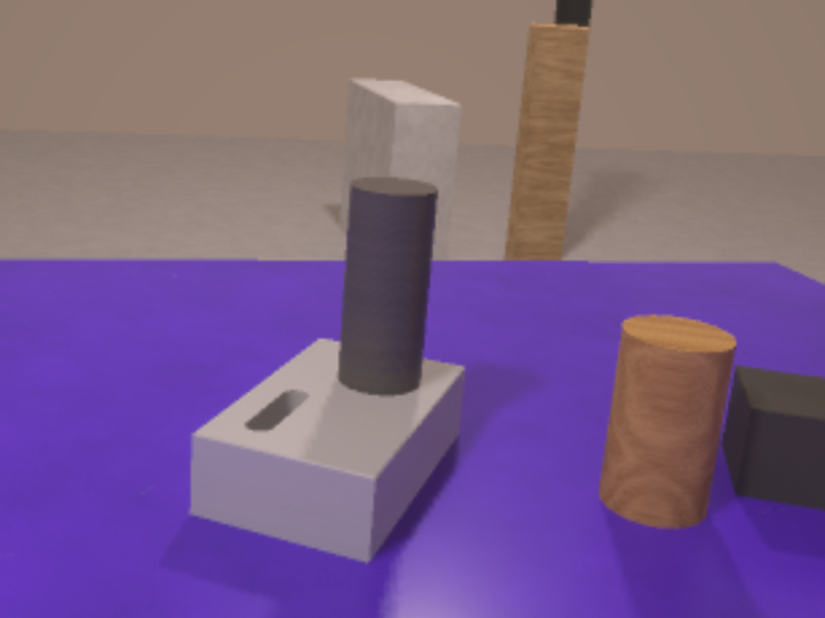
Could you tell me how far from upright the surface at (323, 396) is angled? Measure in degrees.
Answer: 90°.
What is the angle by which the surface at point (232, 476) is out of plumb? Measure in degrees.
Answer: 0°.
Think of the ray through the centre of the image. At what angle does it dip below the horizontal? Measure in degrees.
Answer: 18°.
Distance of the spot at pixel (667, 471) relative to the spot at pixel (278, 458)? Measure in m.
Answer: 0.11 metres.
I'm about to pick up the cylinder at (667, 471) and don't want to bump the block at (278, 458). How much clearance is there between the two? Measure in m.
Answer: 0.05 metres.
